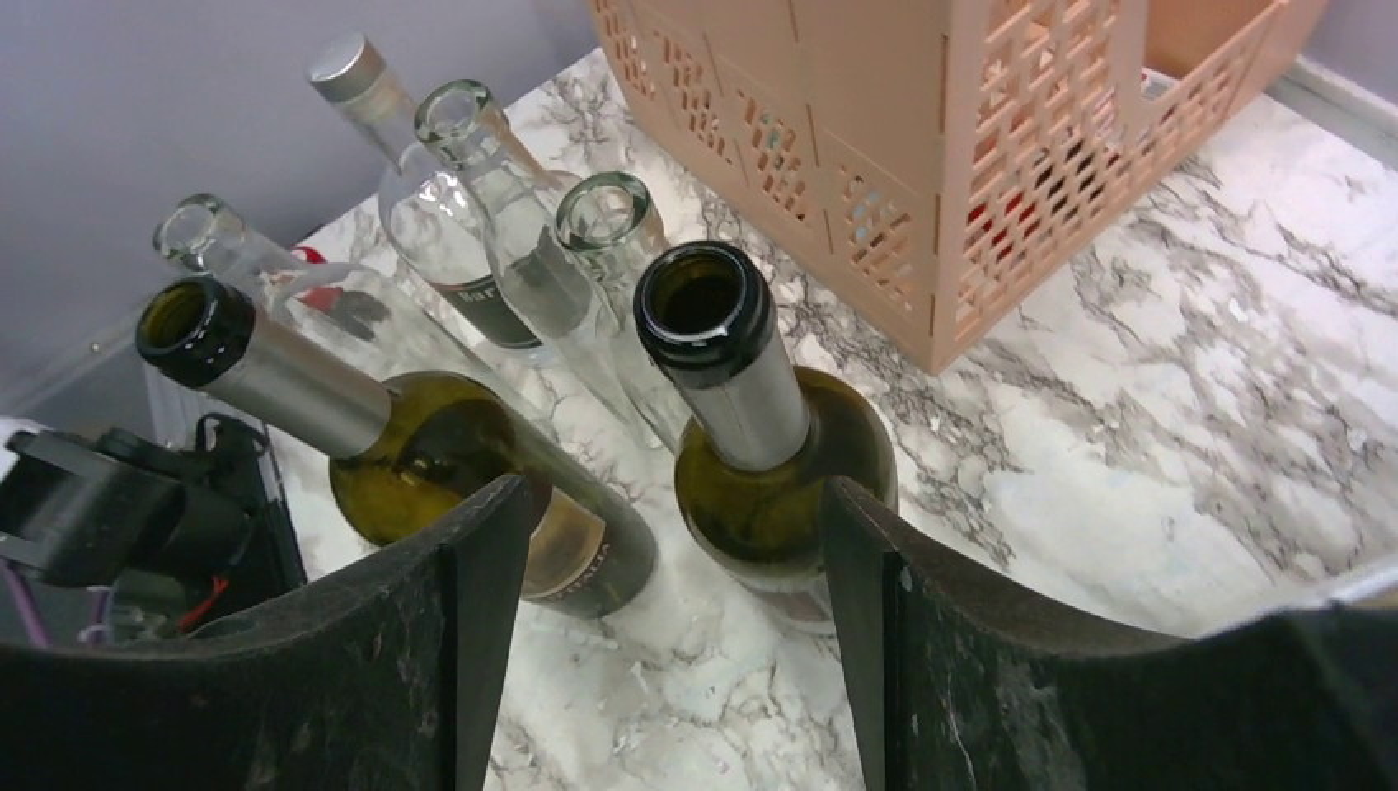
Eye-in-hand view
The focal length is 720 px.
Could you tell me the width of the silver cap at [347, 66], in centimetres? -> 3.1 cm
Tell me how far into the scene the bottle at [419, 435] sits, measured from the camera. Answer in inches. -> 9.9 in
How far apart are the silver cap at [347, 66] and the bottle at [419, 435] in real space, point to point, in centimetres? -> 18.3 cm
